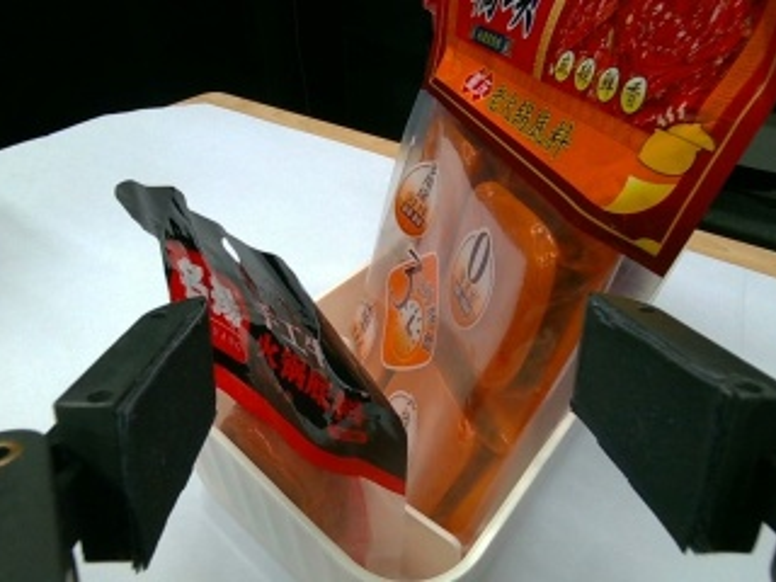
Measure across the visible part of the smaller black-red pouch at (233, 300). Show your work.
True span: about 10.3 cm
Edges: (150, 187), (364, 478)
Span in pixels = sqrt((364 - 150)^2 + (478 - 187)^2) = 361 px
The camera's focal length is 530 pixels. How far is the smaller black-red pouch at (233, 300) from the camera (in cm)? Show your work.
Distance = focal length * true span / span in pixels = 530 * 10.3 / 361 = 15.1 cm
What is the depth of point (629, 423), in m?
0.081
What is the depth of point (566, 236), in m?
0.148
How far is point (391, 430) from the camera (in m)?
0.137
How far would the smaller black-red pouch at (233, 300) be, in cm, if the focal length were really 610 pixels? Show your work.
Distance = focal length * true span / span in pixels = 610 * 10.3 / 361 = 17.4 cm
